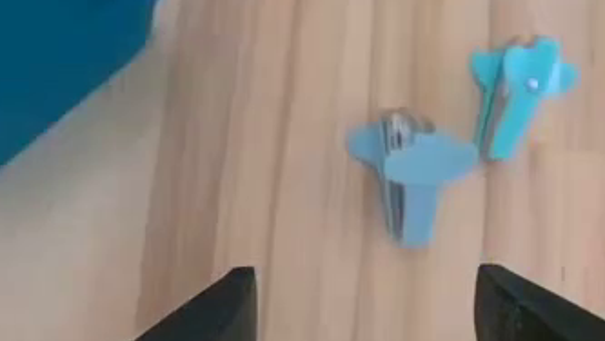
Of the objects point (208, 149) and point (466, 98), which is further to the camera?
point (466, 98)

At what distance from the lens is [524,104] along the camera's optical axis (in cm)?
24.1

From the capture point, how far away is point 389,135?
0.253m

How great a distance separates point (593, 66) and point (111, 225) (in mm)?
235

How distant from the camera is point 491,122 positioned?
260mm

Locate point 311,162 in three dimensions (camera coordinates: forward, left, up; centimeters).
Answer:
(25.2, -0.4, 0.3)

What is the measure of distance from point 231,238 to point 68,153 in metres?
0.073

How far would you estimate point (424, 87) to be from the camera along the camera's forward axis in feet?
0.875

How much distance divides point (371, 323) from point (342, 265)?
0.027 m

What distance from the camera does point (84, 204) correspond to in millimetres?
234

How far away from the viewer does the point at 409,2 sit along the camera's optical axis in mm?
273

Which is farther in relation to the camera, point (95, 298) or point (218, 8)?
point (218, 8)

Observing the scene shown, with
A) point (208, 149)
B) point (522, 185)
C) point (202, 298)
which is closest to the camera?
point (202, 298)

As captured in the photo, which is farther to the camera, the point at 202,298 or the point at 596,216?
the point at 596,216

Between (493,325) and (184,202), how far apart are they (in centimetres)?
16.7

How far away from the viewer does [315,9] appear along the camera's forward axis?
0.264 meters

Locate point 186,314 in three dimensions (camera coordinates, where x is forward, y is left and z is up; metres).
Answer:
(0.082, 0.016, -0.020)

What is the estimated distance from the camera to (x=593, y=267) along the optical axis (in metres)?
0.266

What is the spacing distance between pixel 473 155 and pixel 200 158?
0.358ft

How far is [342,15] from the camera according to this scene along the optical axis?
266 mm

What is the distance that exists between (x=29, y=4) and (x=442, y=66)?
0.179m

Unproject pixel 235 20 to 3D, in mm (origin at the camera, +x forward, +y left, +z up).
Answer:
(257, 29, 65)

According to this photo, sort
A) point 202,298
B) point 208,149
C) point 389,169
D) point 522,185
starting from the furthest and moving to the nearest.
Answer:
1. point 522,185
2. point 208,149
3. point 389,169
4. point 202,298
